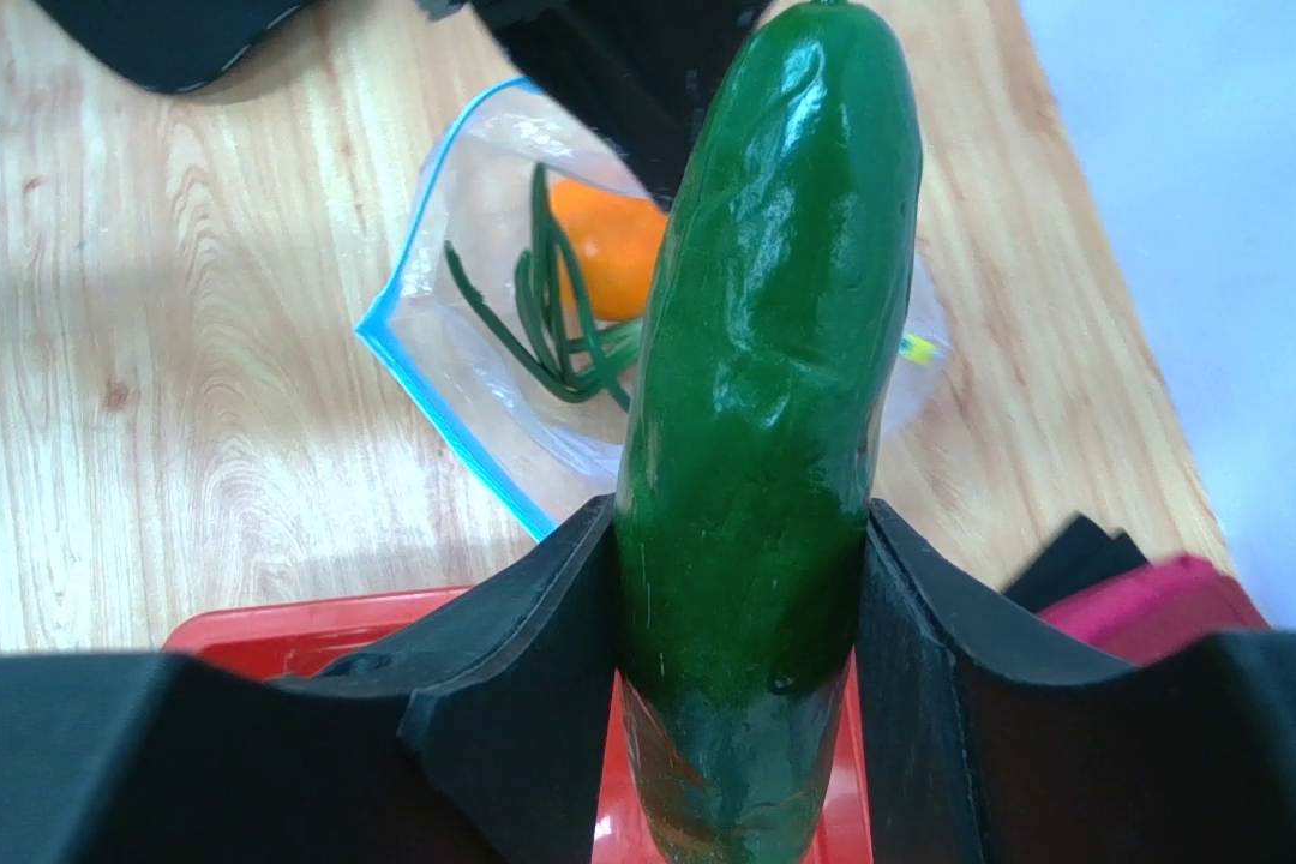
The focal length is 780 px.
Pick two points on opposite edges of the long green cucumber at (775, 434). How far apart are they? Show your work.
Actual span ≈ 3.7 cm
Edges: (632, 412), (876, 450)
Span in the image = √((876 - 632)² + (450 - 412)²) = 247 px
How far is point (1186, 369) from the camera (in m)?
0.470
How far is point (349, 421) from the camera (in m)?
0.415
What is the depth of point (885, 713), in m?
0.104
